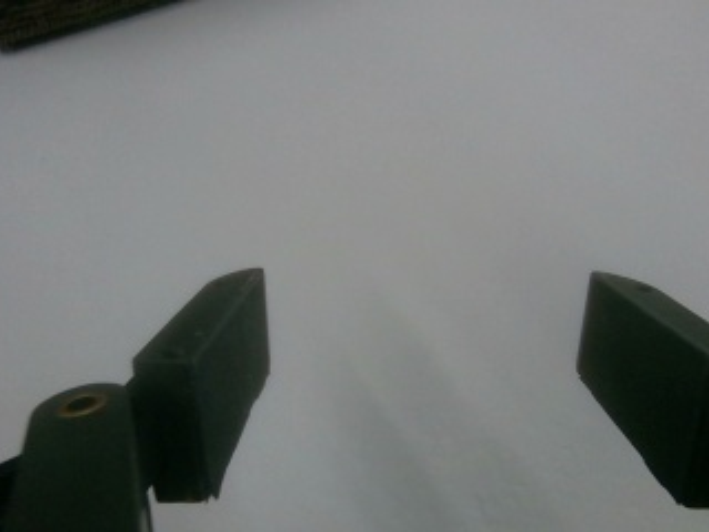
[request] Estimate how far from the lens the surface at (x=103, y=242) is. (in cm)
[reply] 23
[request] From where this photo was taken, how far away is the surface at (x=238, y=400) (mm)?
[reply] 85
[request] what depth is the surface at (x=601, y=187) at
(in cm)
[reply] 24
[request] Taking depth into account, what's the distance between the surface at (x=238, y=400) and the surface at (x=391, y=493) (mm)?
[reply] 104
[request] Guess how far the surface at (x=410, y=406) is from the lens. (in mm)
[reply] 183
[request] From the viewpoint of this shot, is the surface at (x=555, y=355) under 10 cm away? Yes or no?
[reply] no
